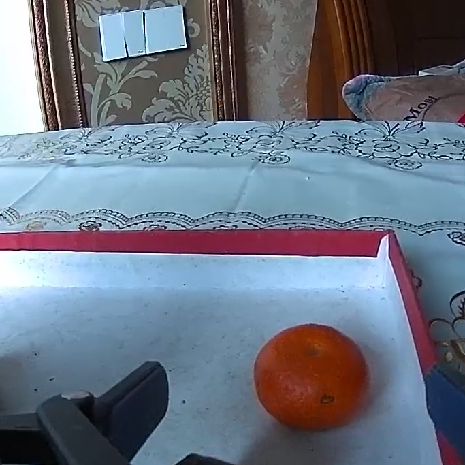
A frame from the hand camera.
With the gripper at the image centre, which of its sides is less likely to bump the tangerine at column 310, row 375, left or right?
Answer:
left
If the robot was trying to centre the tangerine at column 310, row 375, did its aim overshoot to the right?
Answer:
no
